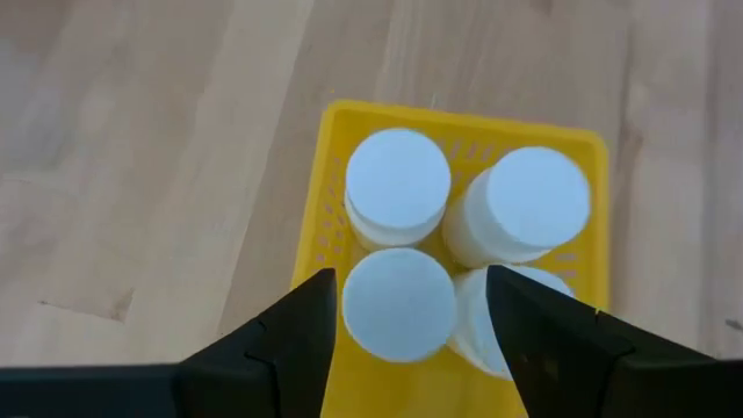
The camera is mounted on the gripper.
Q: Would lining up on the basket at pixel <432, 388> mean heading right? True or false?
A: True
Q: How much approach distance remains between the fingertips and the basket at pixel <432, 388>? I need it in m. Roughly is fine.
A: 0.04
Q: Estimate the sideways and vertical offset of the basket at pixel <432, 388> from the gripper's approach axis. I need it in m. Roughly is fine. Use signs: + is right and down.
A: (0.02, 0.08)
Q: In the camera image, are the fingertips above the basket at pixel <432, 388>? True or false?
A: True
